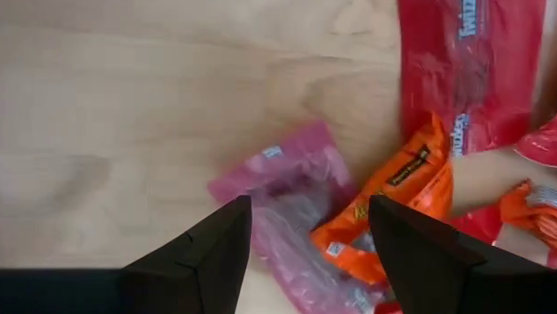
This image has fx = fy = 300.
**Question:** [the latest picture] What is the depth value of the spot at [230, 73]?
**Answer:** 11.7 cm

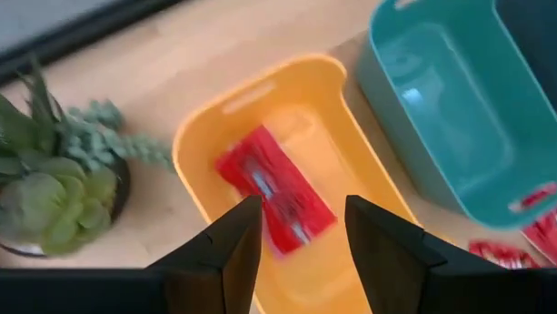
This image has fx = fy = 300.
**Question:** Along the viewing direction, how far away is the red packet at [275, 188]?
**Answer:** 26.3 cm

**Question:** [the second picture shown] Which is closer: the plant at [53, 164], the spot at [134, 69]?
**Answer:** the plant at [53, 164]

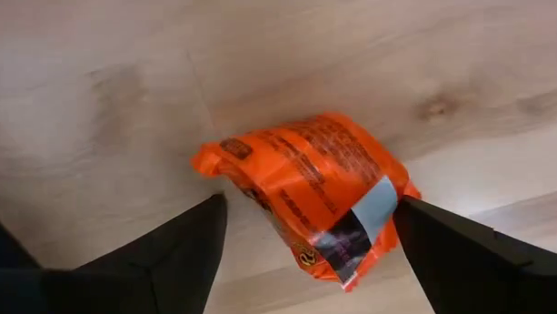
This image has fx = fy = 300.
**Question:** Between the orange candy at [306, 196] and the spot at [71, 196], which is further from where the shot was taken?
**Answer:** the spot at [71, 196]

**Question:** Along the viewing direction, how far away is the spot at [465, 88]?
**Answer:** 9.6 cm

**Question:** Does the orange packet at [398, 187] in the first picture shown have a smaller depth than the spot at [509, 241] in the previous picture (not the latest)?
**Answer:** yes

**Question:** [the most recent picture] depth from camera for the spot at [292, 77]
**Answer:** 9.1 cm

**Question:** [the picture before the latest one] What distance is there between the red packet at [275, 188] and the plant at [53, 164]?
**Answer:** 16.5 cm

